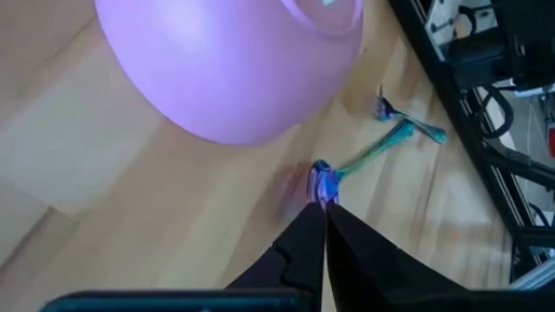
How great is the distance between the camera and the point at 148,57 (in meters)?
0.167

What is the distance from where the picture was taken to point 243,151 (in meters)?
0.237

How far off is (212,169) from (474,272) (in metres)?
0.433

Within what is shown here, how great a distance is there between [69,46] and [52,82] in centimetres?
2.1

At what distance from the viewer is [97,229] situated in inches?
6.66

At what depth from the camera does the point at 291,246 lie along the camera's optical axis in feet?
0.243

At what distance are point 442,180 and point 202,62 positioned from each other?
366 millimetres

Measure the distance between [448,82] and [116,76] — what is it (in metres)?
0.369

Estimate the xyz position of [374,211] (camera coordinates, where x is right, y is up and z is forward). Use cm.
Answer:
(9.0, -5.1, 31.8)

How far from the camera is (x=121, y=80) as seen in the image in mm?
189

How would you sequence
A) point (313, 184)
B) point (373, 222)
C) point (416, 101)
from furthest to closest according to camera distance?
point (416, 101) → point (373, 222) → point (313, 184)

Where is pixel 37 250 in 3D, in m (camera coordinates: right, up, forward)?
(-0.103, -0.040, 0.152)

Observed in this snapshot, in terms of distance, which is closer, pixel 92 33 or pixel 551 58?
pixel 92 33

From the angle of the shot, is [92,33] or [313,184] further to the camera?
[313,184]

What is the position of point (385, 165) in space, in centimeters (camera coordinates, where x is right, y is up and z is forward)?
(10.5, -0.9, 33.4)

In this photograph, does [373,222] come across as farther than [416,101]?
No

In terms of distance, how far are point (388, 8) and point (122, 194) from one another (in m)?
0.333

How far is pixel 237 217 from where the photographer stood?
225 millimetres

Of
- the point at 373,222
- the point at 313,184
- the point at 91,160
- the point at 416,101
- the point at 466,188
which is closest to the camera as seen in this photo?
the point at 91,160

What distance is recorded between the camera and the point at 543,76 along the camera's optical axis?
1.087 feet

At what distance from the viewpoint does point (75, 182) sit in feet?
0.546

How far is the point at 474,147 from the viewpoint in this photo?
0.473 meters

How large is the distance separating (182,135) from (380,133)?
0.657 feet
